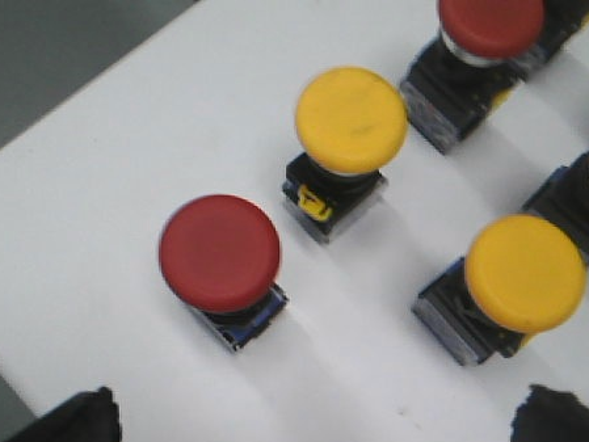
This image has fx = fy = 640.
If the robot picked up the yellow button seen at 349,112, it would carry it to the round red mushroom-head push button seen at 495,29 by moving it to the right in the frame.
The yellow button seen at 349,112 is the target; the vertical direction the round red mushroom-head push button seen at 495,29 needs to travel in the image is down.
